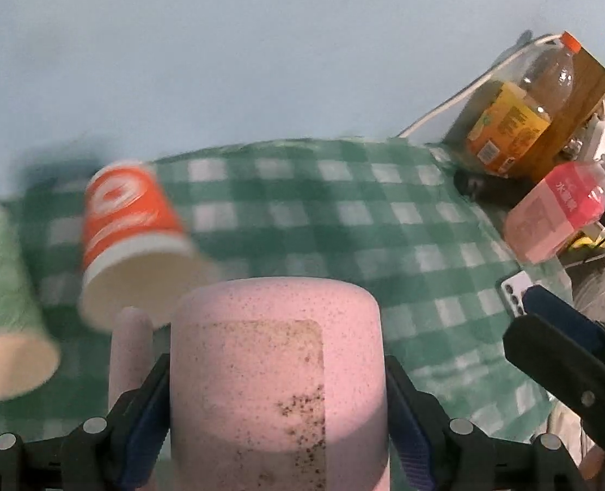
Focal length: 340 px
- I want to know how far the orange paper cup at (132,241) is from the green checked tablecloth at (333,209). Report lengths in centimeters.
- 21.2 cm
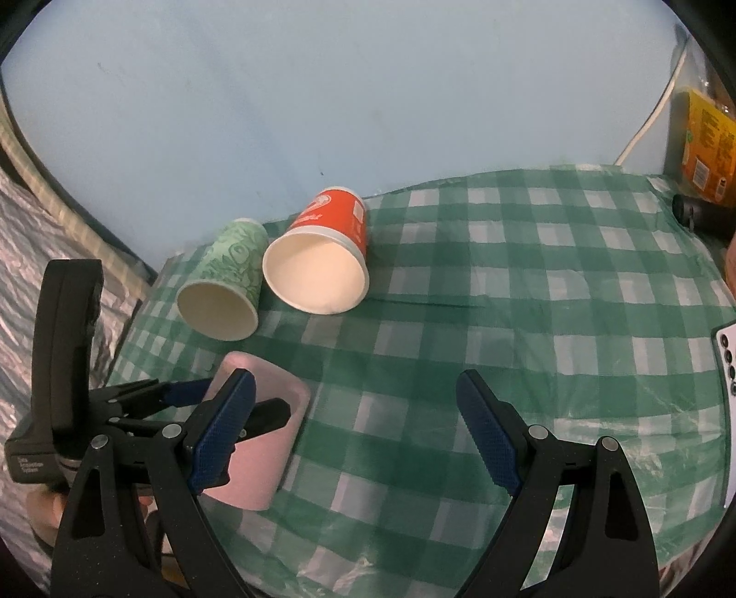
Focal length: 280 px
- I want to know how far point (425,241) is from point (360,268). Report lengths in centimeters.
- 8.4 cm
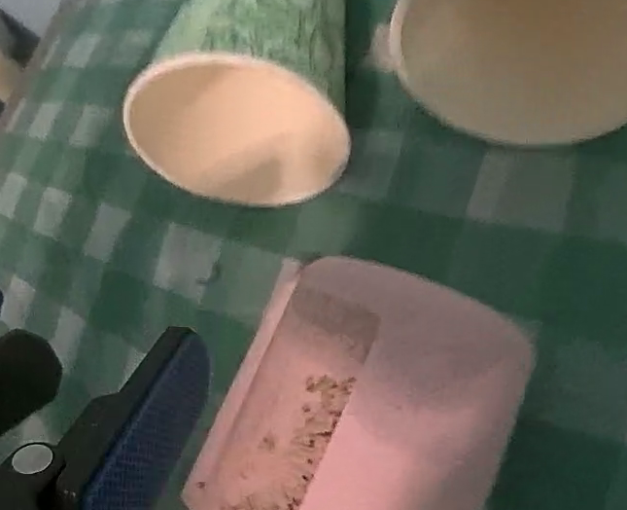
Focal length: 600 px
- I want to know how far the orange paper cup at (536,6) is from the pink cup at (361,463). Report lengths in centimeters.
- 13.1 cm
